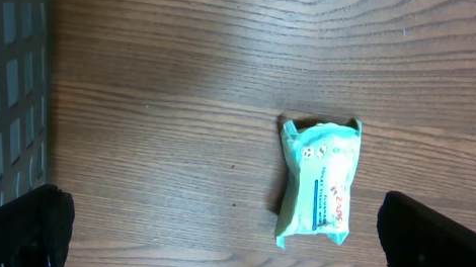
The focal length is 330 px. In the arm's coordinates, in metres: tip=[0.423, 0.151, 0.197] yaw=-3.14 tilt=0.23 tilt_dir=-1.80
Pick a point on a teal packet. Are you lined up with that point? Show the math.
Teal packet: at (320, 147)
Where the gripper would land: (208, 74)
Error right in the image ≈ 0.097 m
Error up in the image ≈ -0.059 m
Image right, in the arm's axes = (cos(yaw), sin(yaw)) = (cos(-3.14), sin(-3.14)) = (-1.000, -0.002)
Image up, in the arm's axes = (-sin(yaw), cos(yaw)) = (0.002, -1.000)
Move = error right * image right + error up * image up = 0.097 * (-1.000, -0.002) + (-0.059) * (0.002, -1.000) = (-0.097, 0.059) m
New position = tip + move = (0.423, 0.151) + (-0.097, 0.059) = (0.326, 0.210) m
Distance to move = sqrt((-0.097)^2 + 0.059^2) = 0.114 m
Lined up (within 0.02 m)? 0.114 >= 0.02, so no
